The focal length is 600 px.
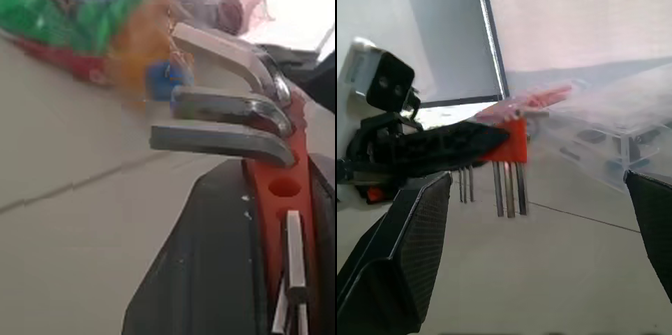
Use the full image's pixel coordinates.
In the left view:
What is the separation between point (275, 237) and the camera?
0.077 m

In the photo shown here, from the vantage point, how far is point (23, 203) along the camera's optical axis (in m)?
0.306

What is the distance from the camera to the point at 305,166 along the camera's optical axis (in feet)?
0.277

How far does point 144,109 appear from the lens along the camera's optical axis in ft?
1.459

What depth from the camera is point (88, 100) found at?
421mm

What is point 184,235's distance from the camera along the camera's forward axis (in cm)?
7.2

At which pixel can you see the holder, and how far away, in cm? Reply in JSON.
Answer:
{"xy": [281, 217], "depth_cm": 7.9}

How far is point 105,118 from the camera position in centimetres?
41.2

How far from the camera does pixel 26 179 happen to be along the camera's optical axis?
0.321 meters

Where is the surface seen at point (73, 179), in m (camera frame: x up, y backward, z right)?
(-0.006, -0.341, -0.052)

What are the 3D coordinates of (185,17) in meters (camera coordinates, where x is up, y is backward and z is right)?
(0.131, -0.512, 0.016)

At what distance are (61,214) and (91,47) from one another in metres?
0.164
